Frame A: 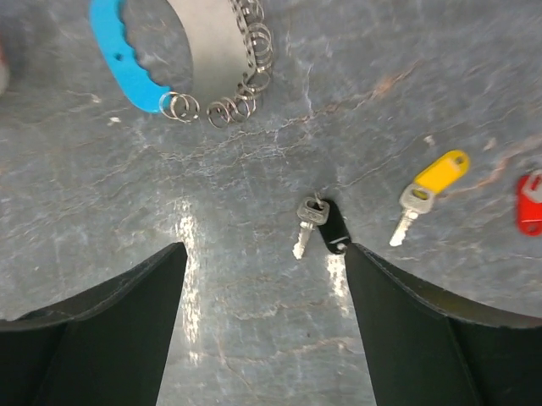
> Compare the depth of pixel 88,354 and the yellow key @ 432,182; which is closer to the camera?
pixel 88,354
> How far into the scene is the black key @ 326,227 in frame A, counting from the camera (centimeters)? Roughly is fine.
27
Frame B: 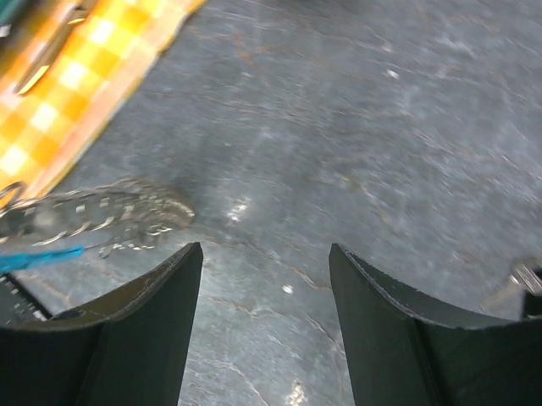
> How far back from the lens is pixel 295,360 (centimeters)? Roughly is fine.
26
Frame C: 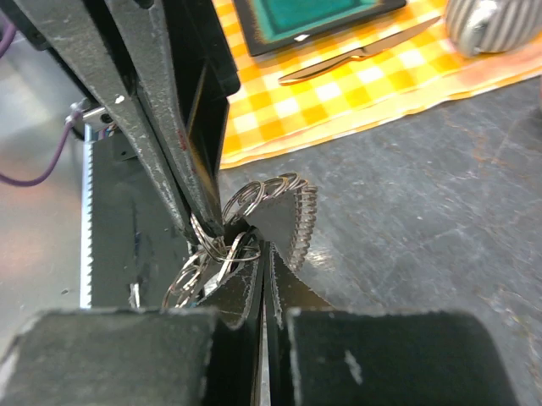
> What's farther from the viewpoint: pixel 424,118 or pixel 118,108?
pixel 424,118
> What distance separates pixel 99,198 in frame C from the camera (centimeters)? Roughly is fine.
40
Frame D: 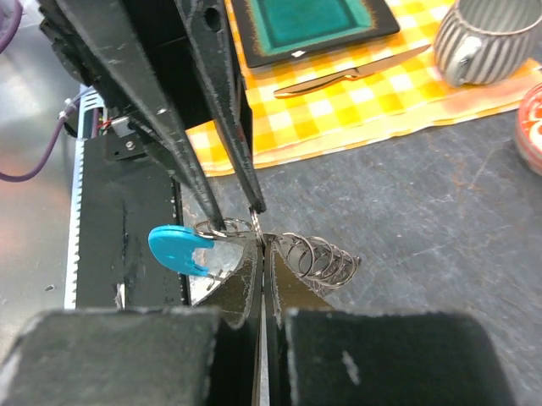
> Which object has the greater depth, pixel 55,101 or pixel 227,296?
pixel 55,101
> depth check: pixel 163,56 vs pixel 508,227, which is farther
pixel 508,227
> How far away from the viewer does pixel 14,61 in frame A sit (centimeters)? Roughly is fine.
29
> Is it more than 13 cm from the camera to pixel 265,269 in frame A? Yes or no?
yes
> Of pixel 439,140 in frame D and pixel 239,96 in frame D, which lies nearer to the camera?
pixel 239,96 in frame D
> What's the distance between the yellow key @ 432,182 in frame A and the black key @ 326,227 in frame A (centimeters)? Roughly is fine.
9
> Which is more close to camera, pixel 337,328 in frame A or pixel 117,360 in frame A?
pixel 117,360 in frame A
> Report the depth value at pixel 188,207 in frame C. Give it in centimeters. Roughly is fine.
11
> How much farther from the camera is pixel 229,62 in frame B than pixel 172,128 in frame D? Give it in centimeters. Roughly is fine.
18
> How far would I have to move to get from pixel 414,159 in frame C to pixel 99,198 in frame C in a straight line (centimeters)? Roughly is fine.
36
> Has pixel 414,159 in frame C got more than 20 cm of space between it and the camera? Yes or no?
yes
